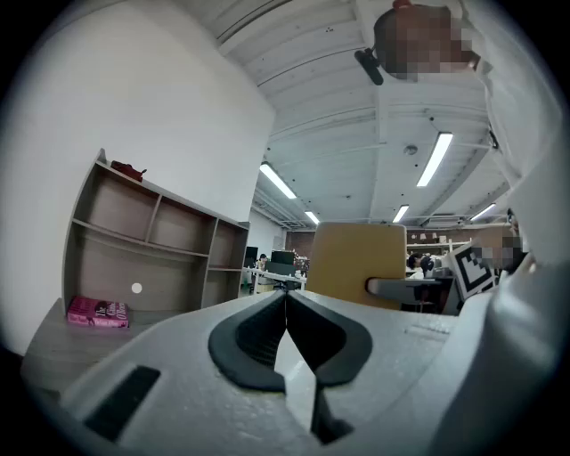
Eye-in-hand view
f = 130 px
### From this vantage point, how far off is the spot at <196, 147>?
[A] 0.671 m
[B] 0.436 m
A

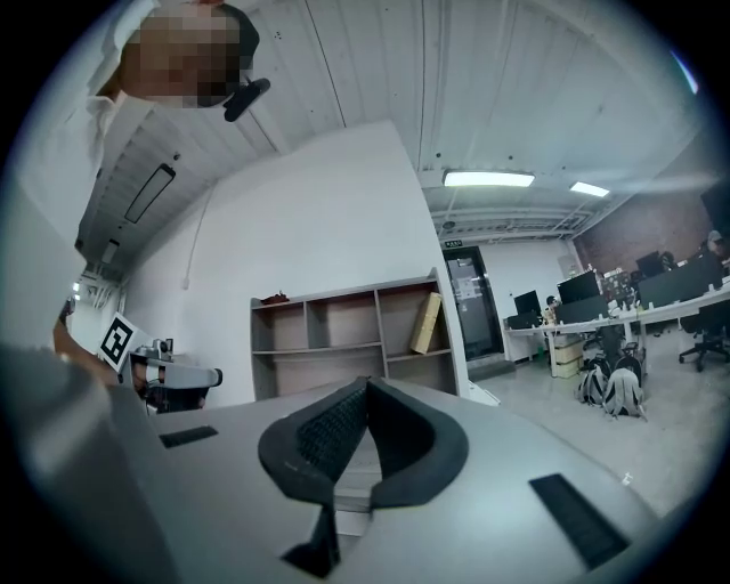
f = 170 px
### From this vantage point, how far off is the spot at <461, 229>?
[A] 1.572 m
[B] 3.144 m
B

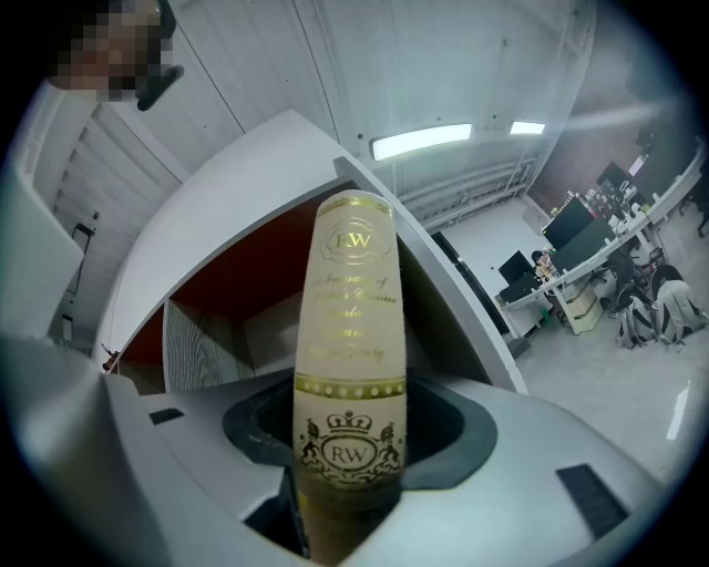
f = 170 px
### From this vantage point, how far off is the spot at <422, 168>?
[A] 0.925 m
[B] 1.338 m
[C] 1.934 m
C

